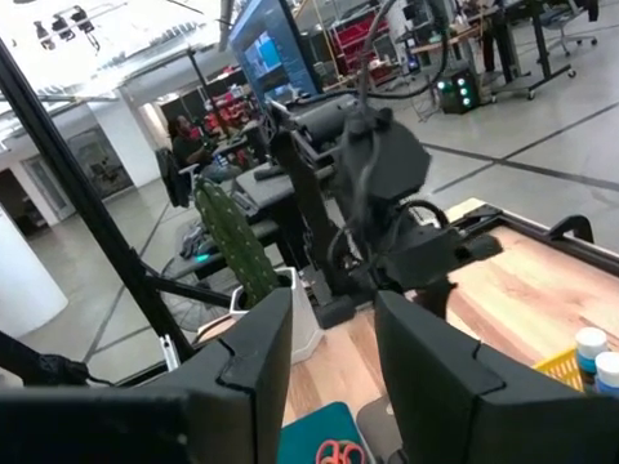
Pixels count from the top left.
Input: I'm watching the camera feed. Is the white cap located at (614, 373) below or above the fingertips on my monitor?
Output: Below
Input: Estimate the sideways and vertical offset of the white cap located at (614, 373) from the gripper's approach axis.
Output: Right: 293mm / down: 207mm
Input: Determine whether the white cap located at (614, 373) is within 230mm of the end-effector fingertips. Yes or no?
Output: No
